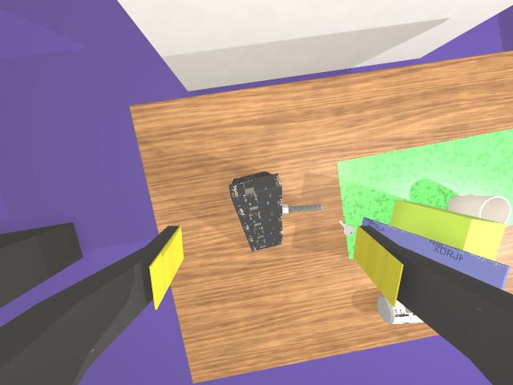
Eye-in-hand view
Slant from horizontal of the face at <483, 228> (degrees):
0
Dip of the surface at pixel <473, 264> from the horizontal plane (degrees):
70
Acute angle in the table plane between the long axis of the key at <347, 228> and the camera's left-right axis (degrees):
47
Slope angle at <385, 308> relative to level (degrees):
90
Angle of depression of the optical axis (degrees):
81
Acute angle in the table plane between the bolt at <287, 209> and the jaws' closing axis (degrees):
3
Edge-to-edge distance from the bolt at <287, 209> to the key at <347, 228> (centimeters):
4.8
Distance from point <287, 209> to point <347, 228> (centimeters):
13.6
